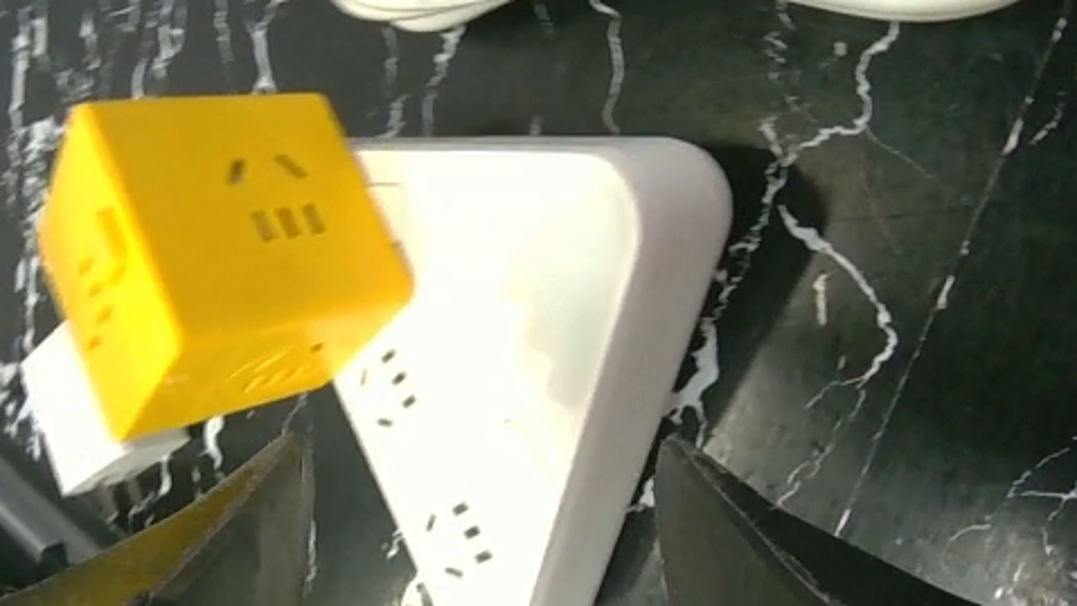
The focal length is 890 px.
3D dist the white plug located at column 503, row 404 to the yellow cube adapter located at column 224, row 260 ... 66 millimeters.
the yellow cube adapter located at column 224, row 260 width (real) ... 80 millimeters.
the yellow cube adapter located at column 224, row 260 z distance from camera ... 181 millimeters.
